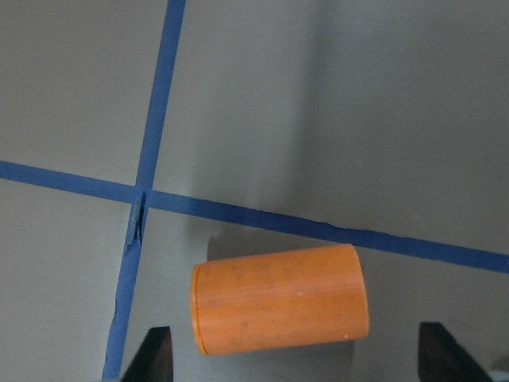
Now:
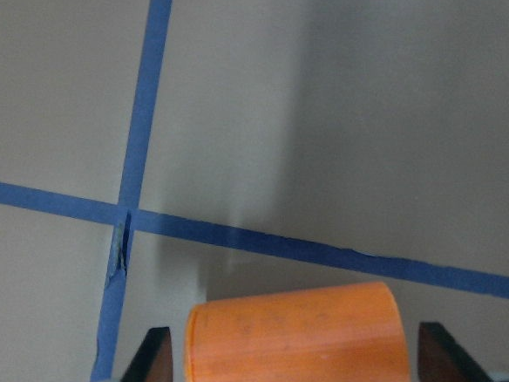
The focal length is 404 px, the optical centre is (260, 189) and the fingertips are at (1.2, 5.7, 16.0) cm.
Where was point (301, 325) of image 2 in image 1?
[283, 271]
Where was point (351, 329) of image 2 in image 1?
[322, 275]
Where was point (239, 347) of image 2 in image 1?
[233, 289]
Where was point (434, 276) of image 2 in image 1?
[394, 245]
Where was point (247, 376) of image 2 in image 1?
[240, 310]
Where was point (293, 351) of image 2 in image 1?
[276, 290]
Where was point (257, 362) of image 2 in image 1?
[248, 299]
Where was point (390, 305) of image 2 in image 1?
[354, 259]
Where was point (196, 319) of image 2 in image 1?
[200, 270]
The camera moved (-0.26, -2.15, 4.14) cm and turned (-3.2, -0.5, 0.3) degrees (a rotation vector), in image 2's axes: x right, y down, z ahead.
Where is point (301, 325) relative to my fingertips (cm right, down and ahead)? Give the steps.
Same point in image 1: (283, 271)
Lens distortion: small
With the camera's turn undone = (283, 271) rotated by (3.2, 0.5, -0.3) degrees = (287, 248)
Parallax in y = 248 − 325 = -77 px
Pixels from centre = 248 − 189 = 59 px
Depth = (focal length × move down − pixels from centre × move ahead) ÷ parallax = (404 × (-2.15) − 59 × 4.14) ÷ (-77) = (-868.6 − 244.26) ÷ (-77) = -1112.86 ÷ (-77) = 14.5 cm
Right of the camera = (x − centre x) × depth ÷ focal length = (301 − 260) × 14.5 ÷ 404 = 1.5 cm
Down from the camera = (y − centre y) × depth ÷ focal length = (325 − 189) × 14.5 ÷ 404 = 4.9 cm
From the fingertips = (right, down, depth) − fingertips = (1.5, 4.9, 14.5) − (1.2, 5.7, 16.0) = (0.3, -0.8, -1.5) cm
If I closed now, would that point be between the fingertips? maybe
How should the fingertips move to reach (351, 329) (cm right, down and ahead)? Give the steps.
Same point in image 1: (322, 275)
Lens distortion: small
With the camera's turn undone = (322, 275) rotated by (3.2, 0.5, -0.3) degrees = (325, 251)
Parallax in y = 251 − 329 = -78 px
Pixels from centre = 251 − 189 = 62 px
Depth = (focal length × move down − pixels from centre × move ahead) ÷ parallax = (404 × (-2.15) − 62 × 4.14) ÷ (-78) = (-868.6 − 256.68) ÷ (-78) = -1125.28 ÷ (-78) = 14.4 cm
Right of the camera = (x − centre x) × depth ÷ focal length = (351 − 260) × 14.4 ÷ 404 = 3.2 cm
Down from the camera = (y − centre y) × depth ÷ focal length = (329 − 189) × 14.4 ÷ 404 = 5.0 cm
From the fingertips = (right, down, depth) − fingertips = (3.2, 5.0, 14.4) − (1.2, 5.7, 16.0) = (2.0, -0.7, -1.6) cm
If I closed now, would that point be between the fingertips? maybe
